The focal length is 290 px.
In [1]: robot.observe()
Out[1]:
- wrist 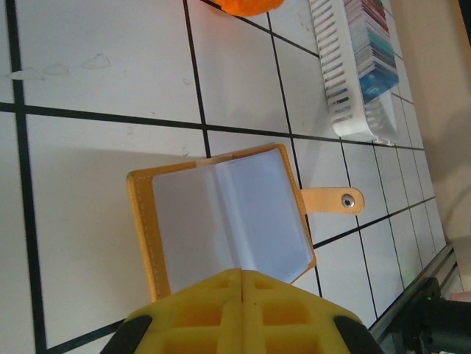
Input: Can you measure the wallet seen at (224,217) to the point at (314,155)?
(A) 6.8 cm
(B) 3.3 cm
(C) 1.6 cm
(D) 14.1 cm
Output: D
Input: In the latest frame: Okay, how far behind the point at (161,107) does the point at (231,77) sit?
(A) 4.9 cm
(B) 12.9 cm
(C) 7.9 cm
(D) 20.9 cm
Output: A
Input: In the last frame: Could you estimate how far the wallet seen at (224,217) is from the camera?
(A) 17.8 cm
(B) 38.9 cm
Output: A
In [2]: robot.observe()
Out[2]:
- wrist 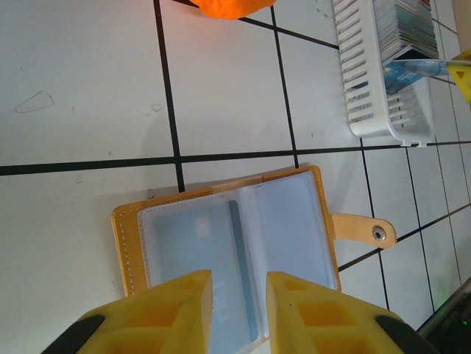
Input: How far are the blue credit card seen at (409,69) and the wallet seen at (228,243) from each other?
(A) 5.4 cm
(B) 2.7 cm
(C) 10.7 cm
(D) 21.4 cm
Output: D
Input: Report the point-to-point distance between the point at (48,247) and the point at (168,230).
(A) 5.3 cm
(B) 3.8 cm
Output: A
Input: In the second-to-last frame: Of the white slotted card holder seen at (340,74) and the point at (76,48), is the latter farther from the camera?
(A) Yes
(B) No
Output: B
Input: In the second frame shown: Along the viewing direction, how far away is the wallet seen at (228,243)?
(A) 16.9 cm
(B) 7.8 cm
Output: A
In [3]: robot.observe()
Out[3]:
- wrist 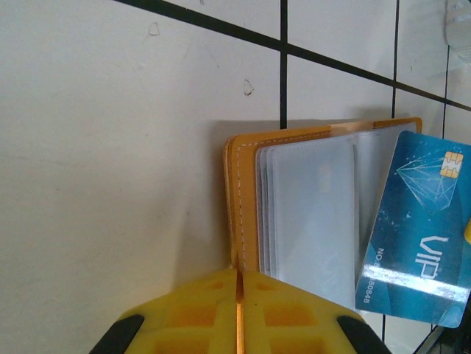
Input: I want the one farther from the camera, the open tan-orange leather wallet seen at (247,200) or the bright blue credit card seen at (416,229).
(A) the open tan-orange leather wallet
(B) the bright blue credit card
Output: B
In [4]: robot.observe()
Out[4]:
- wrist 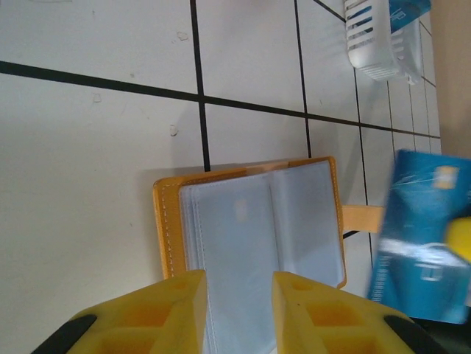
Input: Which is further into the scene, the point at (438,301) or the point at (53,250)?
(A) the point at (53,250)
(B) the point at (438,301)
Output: B
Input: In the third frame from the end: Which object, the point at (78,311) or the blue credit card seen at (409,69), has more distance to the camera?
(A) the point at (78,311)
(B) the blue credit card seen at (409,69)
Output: B
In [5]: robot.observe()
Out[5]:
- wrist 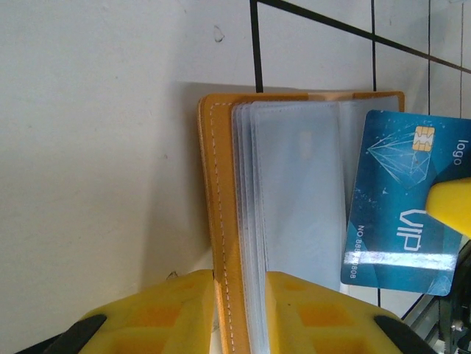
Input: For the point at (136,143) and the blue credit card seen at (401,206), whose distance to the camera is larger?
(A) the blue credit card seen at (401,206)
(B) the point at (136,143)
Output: A
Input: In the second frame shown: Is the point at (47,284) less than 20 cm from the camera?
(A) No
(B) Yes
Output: B
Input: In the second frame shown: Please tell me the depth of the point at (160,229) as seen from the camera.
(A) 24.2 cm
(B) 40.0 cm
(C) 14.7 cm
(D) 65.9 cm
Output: C
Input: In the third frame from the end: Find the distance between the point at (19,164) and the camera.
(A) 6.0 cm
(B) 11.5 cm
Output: A
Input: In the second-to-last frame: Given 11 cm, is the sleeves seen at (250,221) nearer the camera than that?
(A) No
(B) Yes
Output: A
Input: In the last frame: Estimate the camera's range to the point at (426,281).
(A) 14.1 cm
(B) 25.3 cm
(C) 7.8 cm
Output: A
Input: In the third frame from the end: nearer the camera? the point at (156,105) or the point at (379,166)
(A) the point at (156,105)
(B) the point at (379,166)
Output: A
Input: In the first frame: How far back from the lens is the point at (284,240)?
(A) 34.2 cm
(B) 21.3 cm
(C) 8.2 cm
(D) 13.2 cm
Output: B
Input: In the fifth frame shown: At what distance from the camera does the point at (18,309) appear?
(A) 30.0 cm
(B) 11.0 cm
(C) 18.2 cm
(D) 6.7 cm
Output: D
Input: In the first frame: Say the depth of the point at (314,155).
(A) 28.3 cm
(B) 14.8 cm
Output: A
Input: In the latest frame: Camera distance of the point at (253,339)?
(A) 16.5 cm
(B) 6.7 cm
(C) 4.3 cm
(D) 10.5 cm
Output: D
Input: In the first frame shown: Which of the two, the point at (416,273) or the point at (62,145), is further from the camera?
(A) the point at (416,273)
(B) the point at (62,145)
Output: A
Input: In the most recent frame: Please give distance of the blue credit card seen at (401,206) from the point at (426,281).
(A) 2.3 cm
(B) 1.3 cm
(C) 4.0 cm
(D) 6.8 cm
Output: C
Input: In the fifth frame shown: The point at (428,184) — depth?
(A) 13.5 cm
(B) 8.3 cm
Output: A
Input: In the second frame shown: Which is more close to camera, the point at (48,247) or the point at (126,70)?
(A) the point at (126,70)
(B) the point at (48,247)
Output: B
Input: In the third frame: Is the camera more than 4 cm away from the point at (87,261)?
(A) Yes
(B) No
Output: A
